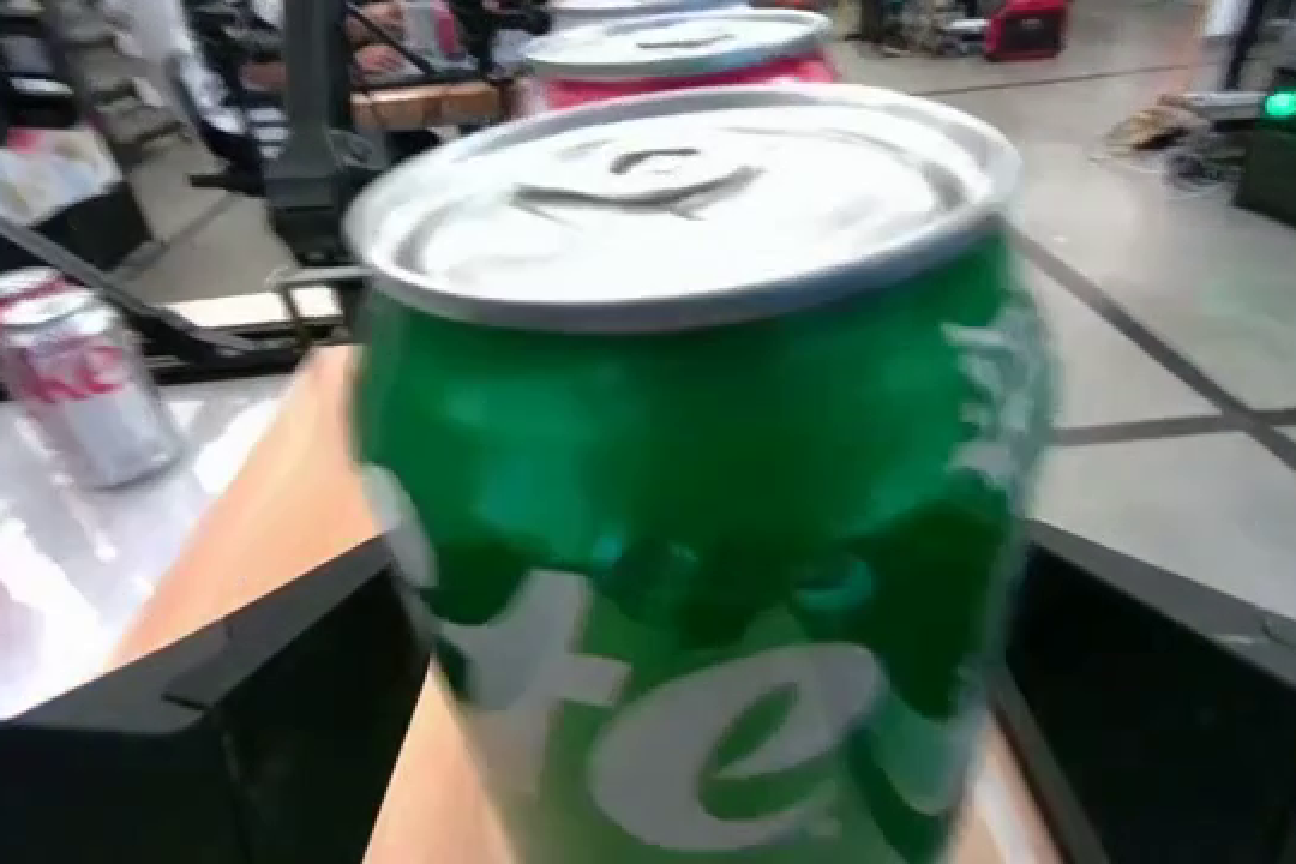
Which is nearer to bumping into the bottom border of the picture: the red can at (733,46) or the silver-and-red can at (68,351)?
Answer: The silver-and-red can.
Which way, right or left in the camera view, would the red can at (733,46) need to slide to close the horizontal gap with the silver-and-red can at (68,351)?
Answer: Left.
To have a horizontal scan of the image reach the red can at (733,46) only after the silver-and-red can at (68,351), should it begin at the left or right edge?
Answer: Left.
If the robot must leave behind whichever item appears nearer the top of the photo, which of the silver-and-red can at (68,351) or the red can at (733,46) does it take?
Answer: The silver-and-red can.
